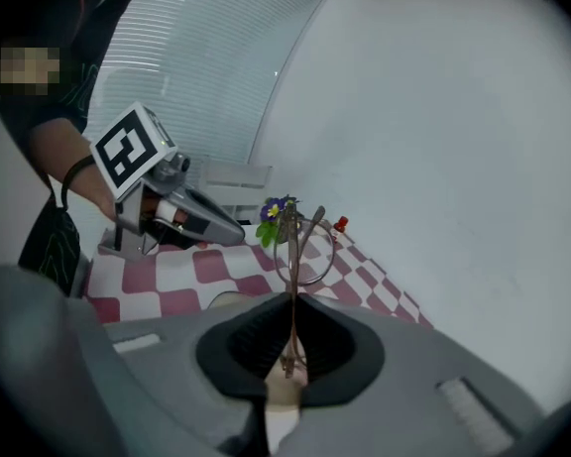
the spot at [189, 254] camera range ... 29.3 centimeters
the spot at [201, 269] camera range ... 27.9 centimeters
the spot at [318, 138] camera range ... 73.3 centimeters
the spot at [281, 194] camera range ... 90.7 centimeters
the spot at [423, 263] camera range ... 39.1 centimeters
